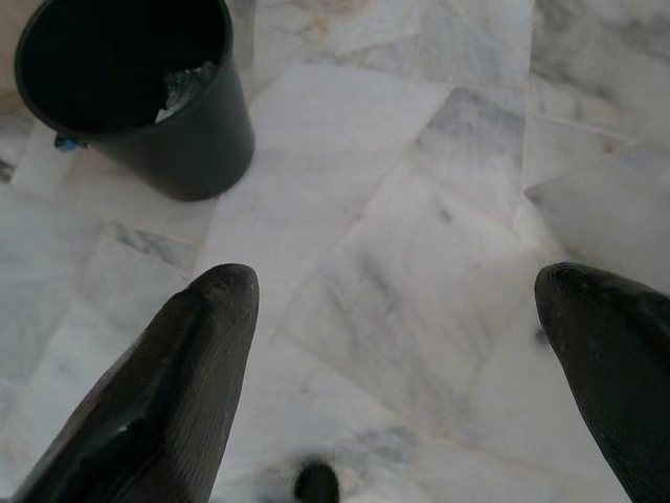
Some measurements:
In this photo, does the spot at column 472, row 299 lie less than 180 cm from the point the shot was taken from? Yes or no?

Yes.

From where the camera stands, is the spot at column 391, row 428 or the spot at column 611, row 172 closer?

The spot at column 391, row 428.

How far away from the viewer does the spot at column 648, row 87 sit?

82.0 cm.

